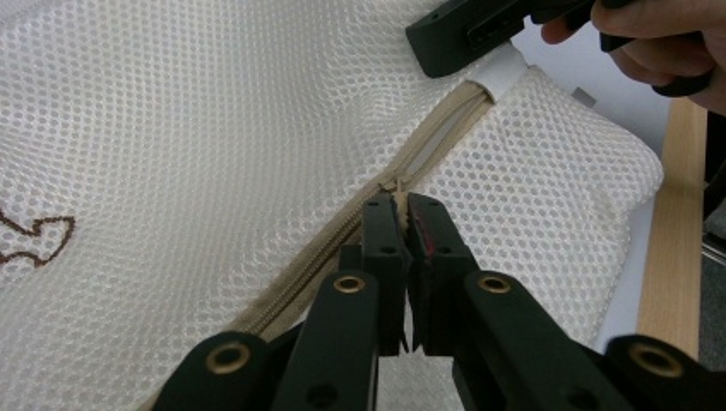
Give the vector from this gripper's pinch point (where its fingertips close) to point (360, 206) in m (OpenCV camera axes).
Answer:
(-0.010, -0.007, 0.003)

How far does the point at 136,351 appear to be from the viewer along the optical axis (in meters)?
0.098

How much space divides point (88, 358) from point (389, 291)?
0.272 feet

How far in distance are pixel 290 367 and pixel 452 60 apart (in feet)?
0.451

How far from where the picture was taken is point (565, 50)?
27.8 cm

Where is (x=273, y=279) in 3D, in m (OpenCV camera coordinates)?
(-0.026, 0.022, 0.109)

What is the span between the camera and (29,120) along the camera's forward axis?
0.172 meters

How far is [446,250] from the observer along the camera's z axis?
7.8cm

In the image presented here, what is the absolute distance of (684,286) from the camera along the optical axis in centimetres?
17.6

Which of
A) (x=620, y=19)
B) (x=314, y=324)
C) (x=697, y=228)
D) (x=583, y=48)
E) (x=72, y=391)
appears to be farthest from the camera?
(x=583, y=48)

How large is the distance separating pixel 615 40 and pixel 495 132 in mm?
61

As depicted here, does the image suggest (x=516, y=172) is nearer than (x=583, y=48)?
Yes

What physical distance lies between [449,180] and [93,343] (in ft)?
0.360

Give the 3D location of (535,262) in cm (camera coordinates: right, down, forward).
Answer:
(4.9, 1.6, 10.6)

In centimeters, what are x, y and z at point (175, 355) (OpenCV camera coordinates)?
(-4.9, 3.9, 9.7)

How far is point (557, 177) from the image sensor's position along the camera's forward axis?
139mm

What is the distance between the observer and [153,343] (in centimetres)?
9.9

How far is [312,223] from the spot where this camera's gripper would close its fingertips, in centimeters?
2.6

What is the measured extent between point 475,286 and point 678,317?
6.27 inches

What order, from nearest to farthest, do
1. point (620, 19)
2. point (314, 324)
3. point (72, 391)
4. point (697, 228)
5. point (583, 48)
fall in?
point (314, 324) < point (72, 391) < point (620, 19) < point (697, 228) < point (583, 48)

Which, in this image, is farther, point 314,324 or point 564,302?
point 564,302

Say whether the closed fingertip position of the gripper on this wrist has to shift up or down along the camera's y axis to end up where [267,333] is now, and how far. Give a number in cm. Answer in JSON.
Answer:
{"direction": "down", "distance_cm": 2.7}

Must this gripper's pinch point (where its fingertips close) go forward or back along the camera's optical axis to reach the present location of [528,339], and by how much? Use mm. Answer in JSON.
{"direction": "back", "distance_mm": 58}

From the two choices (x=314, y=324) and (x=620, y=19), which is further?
(x=620, y=19)

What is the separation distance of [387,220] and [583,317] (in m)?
0.068

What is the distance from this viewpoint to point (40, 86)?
0.572 ft

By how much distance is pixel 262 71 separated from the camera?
0.667 ft
